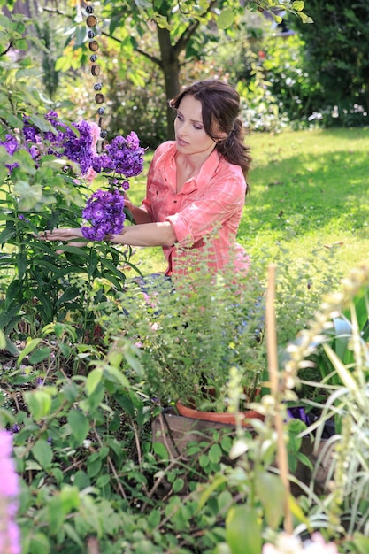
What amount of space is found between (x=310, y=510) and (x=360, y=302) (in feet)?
2.05

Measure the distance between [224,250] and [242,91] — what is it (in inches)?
221

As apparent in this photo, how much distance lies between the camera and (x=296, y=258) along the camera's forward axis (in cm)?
430

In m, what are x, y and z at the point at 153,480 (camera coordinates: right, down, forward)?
(-0.09, 0.57, 2.01)

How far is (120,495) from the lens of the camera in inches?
74.7

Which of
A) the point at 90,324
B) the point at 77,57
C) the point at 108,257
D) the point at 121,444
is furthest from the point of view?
the point at 77,57

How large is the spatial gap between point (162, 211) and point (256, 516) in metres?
2.03

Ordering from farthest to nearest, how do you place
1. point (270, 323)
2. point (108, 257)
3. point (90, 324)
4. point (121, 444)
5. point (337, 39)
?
point (337, 39)
point (108, 257)
point (90, 324)
point (121, 444)
point (270, 323)

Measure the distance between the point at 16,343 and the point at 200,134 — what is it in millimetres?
1207

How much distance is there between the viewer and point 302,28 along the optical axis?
31.6 ft

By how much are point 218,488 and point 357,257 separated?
2.90 m

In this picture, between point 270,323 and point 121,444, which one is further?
point 121,444

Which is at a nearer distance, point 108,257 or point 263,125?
point 108,257

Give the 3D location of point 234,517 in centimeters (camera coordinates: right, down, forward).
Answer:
(9, 43, 128)

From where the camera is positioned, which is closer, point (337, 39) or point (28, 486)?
point (28, 486)

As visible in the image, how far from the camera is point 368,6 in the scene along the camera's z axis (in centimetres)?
909

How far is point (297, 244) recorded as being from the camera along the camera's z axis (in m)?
4.79

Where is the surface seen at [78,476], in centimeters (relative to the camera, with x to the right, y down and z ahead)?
(-26, 49, 174)

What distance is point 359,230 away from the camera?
198 inches

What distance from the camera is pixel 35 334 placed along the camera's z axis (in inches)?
115

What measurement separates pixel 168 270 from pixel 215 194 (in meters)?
0.48

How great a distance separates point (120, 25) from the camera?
239 inches

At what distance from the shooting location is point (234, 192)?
9.58ft
